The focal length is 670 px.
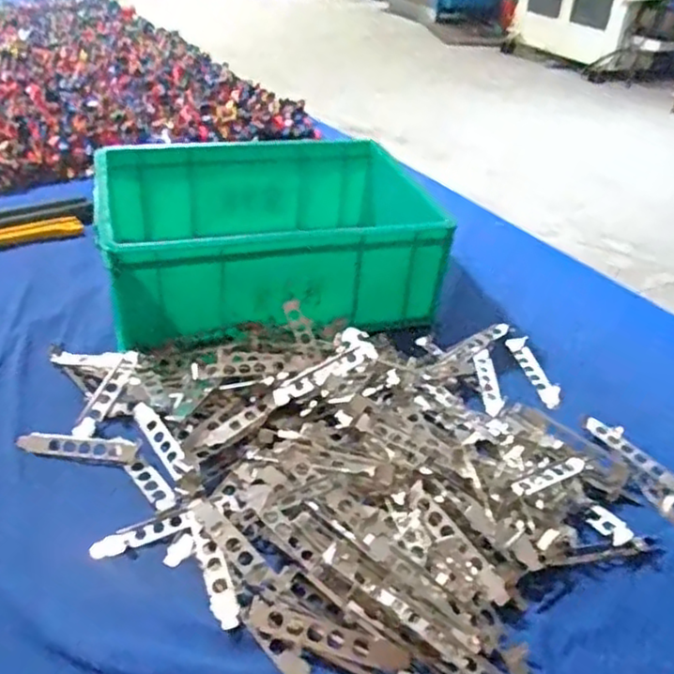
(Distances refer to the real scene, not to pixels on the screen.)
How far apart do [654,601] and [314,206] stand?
72.0 cm

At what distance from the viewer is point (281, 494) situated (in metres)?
0.585

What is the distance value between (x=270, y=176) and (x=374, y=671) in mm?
731

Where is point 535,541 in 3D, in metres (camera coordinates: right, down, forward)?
(0.167, 0.172, 0.568)

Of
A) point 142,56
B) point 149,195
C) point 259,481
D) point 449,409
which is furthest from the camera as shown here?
point 142,56

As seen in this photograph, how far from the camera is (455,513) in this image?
0.575 meters

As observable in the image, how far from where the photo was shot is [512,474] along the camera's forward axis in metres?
0.617

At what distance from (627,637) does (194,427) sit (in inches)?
16.69

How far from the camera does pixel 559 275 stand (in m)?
1.022

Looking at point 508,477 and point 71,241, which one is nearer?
point 508,477

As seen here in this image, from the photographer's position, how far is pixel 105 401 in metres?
0.704

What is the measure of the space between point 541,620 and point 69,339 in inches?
24.08

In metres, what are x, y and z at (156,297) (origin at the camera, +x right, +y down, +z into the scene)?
(-0.199, -0.044, 0.744)

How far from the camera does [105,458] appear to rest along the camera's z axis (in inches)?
25.44

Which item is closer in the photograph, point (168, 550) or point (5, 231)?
point (168, 550)

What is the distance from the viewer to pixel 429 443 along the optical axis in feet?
2.076

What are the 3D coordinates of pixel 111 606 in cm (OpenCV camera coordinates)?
(-17.5, 20.9, 52.3)

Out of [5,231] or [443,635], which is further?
[5,231]

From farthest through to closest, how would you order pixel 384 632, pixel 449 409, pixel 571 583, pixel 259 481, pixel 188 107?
pixel 188 107 > pixel 449 409 > pixel 259 481 > pixel 571 583 > pixel 384 632

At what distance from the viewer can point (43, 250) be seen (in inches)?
40.00

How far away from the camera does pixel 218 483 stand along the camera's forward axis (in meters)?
0.624

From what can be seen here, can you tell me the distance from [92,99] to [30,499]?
122.6cm

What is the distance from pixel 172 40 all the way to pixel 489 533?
2.032 meters
